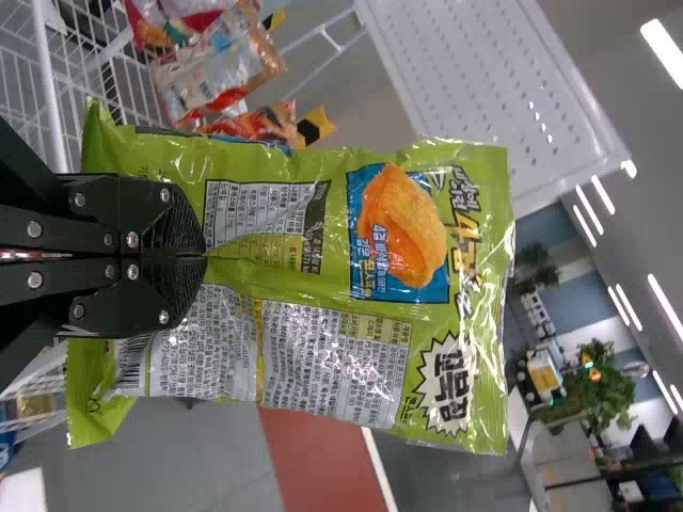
Input: How far is the spot at pixel x=345, y=110 from where the picture was taken? (in centimeters)
Output: 180.5 centimeters
Input: How far away from the viewer does the spot at pixel x=337, y=102 sit? (in centimeters)
Output: 183.6 centimeters
Input: The spot at pixel x=410, y=42 from the spot at pixel x=345, y=110, distance? (in centimeters)
Output: 127.9 centimeters
Input: am i right that the spot at pixel x=410, y=42 is further from camera than the spot at pixel x=619, y=157
Output: Yes
Input: How far does the camera sit from the spot at pixel x=564, y=145? (in centimeters)
Output: 47.3 centimeters
